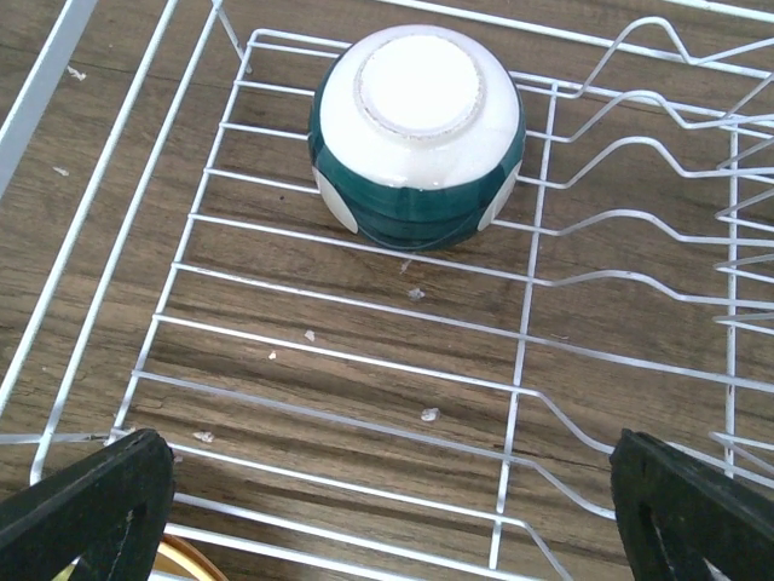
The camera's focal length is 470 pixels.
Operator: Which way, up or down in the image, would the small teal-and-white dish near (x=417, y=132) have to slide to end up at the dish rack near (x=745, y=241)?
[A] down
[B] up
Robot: [A] down
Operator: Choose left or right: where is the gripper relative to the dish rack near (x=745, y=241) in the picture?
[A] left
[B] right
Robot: [A] left
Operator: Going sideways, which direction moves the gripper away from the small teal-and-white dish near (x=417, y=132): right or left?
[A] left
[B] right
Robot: [A] left
